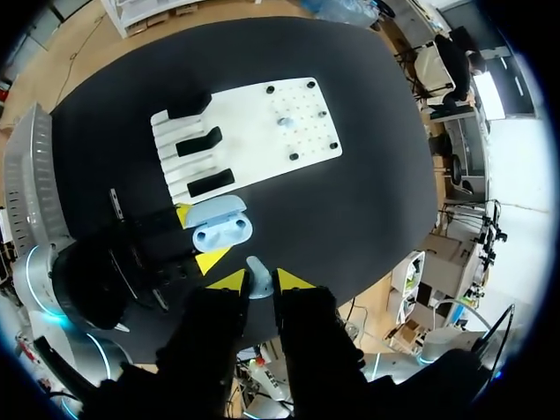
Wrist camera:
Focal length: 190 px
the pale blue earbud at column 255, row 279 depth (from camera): 3.8 in
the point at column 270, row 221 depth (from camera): 11.8 in
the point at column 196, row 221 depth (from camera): 5.0 in
